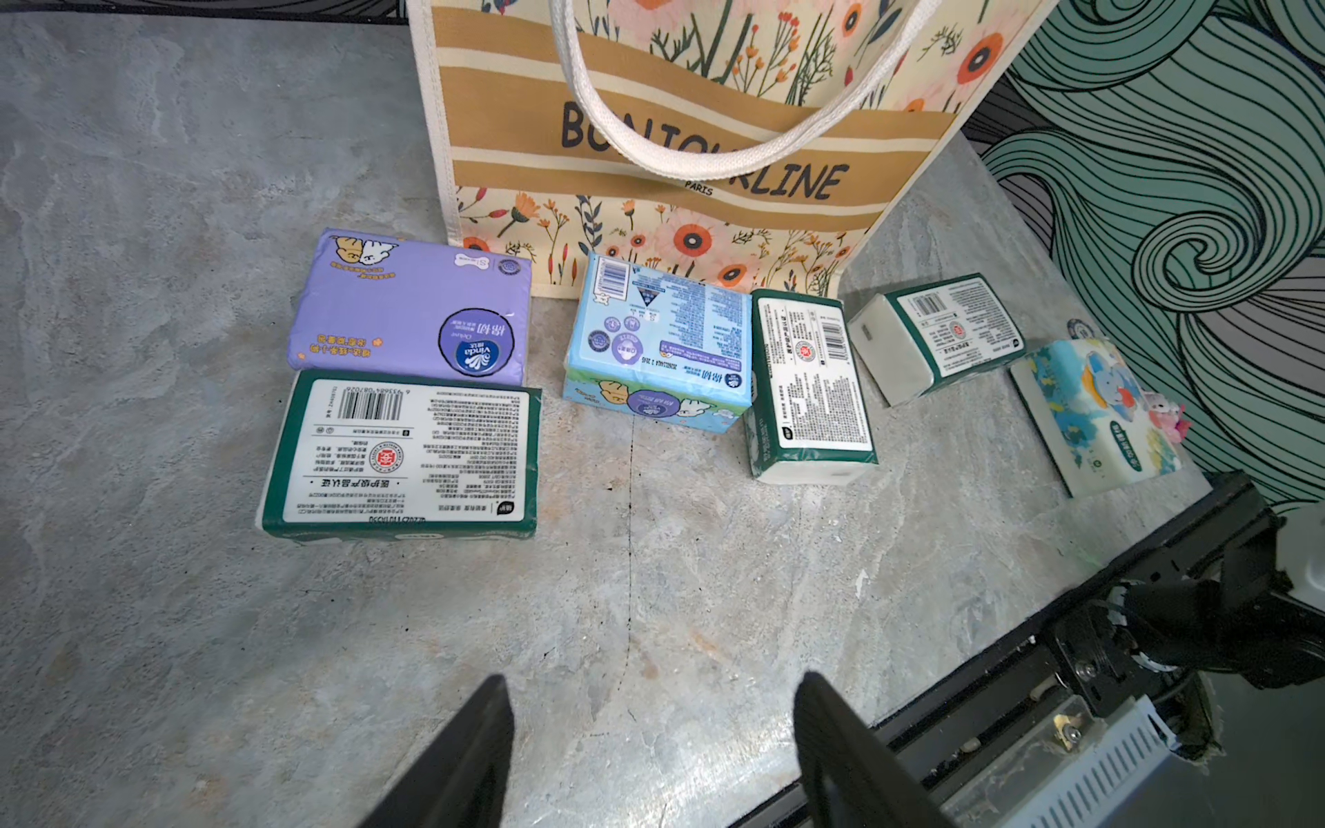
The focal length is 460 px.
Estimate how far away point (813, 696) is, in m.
0.085
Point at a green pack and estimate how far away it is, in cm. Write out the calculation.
Location: (407, 458)
Edges: (396, 538), (401, 377)
Span in the image = sqrt((401 - 396)^2 + (538 - 377)^2) = 161 px
True span ≈ 8.9 cm
Depth = focal length * true span / span in the image = 460 * 8.9 / 161 = 25.4 cm
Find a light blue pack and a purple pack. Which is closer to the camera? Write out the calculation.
Light blue pack: pixel (660, 343), depth ≈ 33.1 cm
Purple pack: pixel (416, 308), depth ≈ 29.6 cm
Depths: 29.6 < 33.1
Closer to the camera: purple pack
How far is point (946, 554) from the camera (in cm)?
40.0
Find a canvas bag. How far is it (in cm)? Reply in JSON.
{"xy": [711, 76], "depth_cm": 26.2}
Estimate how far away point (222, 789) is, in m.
0.241
